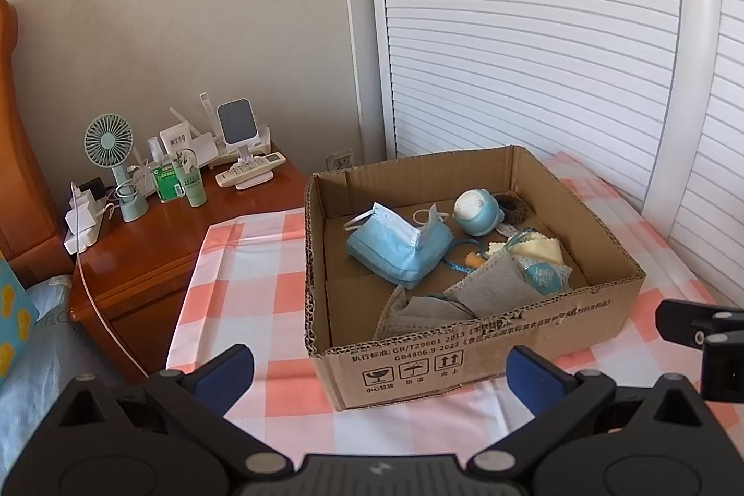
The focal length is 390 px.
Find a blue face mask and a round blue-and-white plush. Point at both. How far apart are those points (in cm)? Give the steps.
Blue face mask: pixel (395, 244), depth: about 33.1 cm
Round blue-and-white plush: pixel (475, 212), depth: about 36.4 cm
Difference in the image plane: about 8.4 cm
Depth difference = 36.4 - 33.1 = 3.3 cm
Total distance = sqrt(difference in the image plane^2 + depth difference^2) = sqrt(8.4^2 + 3.3^2) = 9.0 cm
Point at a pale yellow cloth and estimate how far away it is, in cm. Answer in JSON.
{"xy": [539, 248], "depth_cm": 33.3}
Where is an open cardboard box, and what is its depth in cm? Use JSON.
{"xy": [467, 349], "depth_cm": 24.5}
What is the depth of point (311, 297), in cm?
26.2
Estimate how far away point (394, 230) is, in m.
0.336
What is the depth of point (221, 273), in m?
0.405
